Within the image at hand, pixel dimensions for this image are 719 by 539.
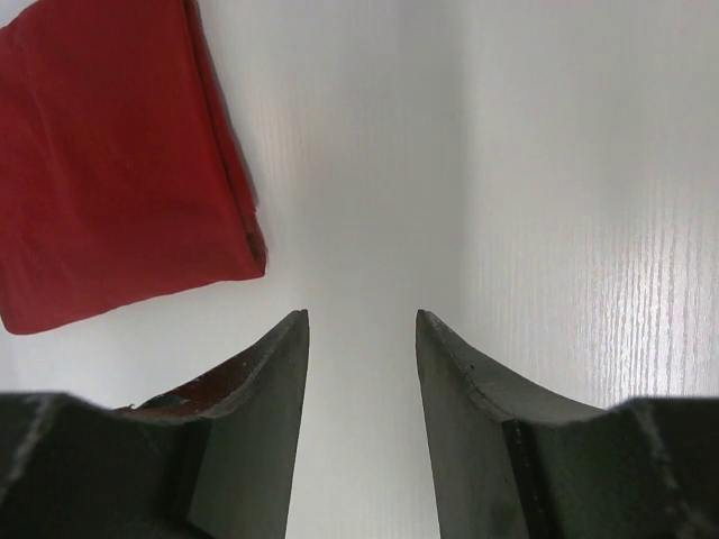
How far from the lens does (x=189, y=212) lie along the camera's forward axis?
29.6 centimetres

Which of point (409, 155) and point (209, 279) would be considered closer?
point (409, 155)

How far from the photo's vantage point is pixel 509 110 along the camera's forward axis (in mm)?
226

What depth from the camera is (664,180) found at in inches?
8.19

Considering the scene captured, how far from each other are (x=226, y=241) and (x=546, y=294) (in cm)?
19.6

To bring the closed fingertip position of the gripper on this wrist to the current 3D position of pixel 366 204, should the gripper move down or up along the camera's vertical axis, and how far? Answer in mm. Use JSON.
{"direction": "up", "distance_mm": 57}

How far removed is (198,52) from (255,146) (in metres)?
0.07

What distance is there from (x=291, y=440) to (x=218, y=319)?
0.22 meters

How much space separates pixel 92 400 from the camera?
14.87 inches

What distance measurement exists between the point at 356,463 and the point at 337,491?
0.096 ft

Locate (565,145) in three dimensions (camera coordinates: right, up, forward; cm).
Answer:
(10.1, 6.4, 22.0)

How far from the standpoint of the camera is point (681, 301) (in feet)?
0.70

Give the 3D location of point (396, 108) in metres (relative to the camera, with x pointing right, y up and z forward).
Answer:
(0.018, 0.092, 0.246)

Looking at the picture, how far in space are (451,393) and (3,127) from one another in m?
0.41

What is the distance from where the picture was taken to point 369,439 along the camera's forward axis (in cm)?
29.1

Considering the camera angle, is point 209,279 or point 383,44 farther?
point 209,279

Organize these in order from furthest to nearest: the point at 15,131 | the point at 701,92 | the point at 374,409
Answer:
the point at 15,131 > the point at 374,409 > the point at 701,92

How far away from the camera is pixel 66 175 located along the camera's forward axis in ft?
1.07

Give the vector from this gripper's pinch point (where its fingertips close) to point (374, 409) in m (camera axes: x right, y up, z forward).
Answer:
(0.008, -0.072, 0.136)

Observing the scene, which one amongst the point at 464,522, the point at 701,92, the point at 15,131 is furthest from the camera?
the point at 15,131

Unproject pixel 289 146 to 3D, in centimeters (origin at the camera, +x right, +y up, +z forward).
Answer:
(-4.7, 7.8, 27.2)

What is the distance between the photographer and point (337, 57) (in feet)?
0.83

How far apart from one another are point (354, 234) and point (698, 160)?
0.18 meters

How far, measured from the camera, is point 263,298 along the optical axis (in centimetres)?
29.8

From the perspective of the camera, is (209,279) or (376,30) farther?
(209,279)

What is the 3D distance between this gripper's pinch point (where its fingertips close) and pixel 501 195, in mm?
127

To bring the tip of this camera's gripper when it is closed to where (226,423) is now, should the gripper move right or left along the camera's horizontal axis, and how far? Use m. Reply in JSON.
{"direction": "left", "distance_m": 0.019}
